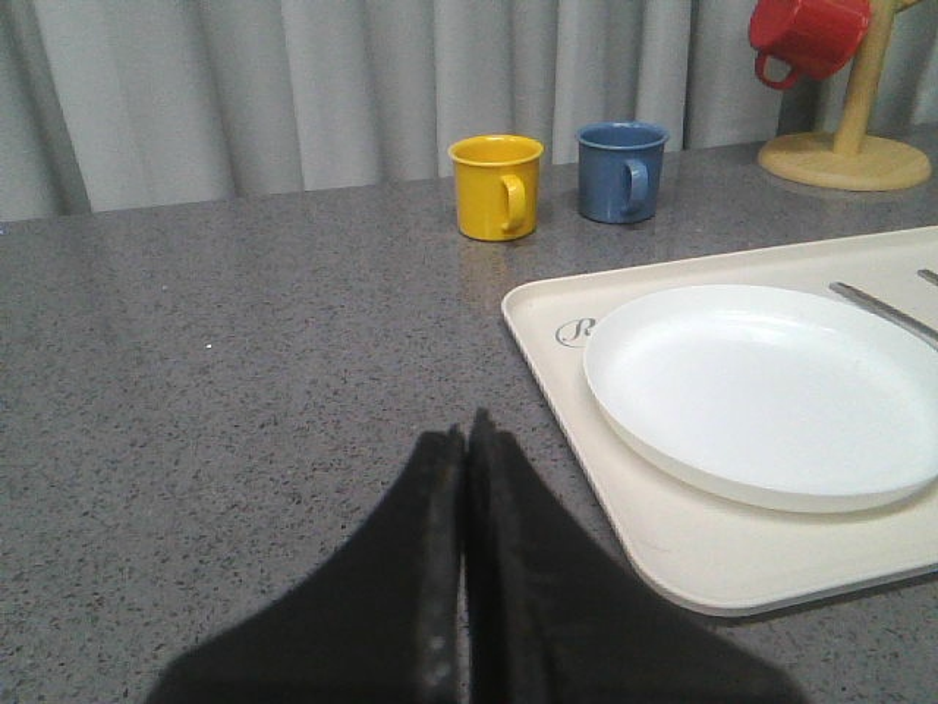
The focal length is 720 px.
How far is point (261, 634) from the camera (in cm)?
6.1
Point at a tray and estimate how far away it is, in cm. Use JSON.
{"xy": [721, 556], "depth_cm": 29.6}
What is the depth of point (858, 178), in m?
0.659
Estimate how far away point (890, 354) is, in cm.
39.8
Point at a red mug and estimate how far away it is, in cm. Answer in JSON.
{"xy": [812, 35], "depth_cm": 61.8}
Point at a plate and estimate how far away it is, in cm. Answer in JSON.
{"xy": [770, 396], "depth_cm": 38.5}
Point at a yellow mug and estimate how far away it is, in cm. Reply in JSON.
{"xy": [496, 167], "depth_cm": 55.1}
